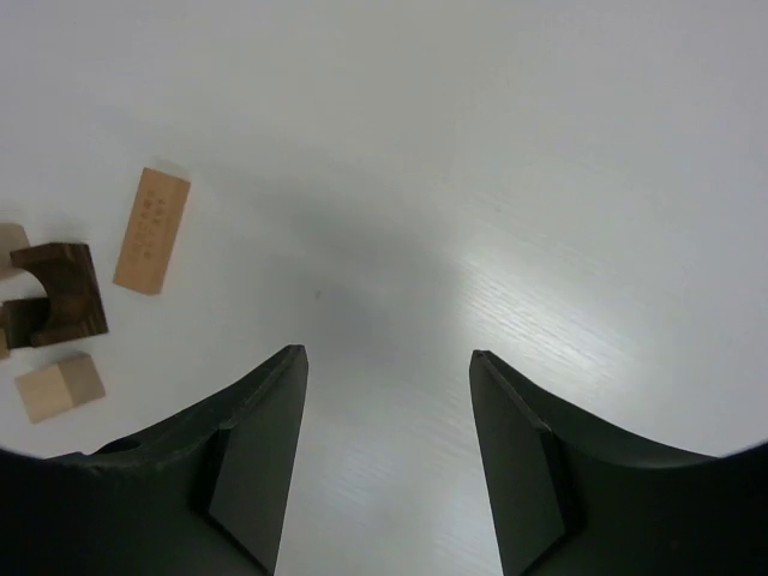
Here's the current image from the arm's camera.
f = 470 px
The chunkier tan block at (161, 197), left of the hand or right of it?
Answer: Left.
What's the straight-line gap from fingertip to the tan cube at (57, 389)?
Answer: ~23.9 centimetres.
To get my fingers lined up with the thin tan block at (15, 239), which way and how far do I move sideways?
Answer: Left 23.5 centimetres.
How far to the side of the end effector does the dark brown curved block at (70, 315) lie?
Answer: Left 19.8 centimetres.
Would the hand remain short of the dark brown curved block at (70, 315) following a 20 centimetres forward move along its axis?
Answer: No.
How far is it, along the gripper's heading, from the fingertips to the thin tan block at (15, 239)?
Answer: ~14.1 centimetres.
